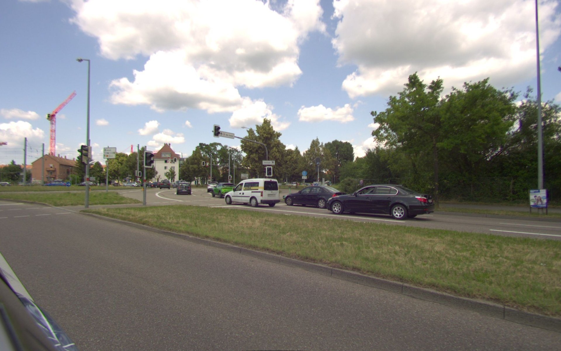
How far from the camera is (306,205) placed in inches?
743

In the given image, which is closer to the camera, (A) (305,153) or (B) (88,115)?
(B) (88,115)

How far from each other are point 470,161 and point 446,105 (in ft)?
17.2

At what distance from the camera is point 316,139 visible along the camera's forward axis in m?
52.4

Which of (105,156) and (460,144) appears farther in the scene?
(105,156)

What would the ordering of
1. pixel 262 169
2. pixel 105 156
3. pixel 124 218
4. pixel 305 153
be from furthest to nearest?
pixel 305 153, pixel 262 169, pixel 105 156, pixel 124 218

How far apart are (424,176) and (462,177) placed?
2496 millimetres

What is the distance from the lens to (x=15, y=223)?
10.1 metres

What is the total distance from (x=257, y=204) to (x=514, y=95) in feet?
57.5

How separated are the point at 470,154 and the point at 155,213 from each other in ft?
58.0

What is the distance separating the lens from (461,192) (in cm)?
2103

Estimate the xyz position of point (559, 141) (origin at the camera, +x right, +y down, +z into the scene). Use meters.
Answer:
(16.22, -1.83, 16.67)

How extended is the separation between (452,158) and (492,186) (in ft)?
11.7

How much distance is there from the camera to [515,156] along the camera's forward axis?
18.6 metres

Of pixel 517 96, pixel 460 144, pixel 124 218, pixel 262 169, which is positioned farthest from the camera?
pixel 262 169

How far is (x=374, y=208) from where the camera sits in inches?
501

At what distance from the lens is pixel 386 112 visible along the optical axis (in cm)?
2185

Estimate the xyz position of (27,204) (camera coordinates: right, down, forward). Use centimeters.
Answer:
(-1575, 187, 1845)

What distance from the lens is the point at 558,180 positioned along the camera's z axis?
56.9ft

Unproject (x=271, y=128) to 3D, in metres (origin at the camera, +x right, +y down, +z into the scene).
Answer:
(-0.70, -6.36, 41.50)

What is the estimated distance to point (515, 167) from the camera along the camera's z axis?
61.9 feet

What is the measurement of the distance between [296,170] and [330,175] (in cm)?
614
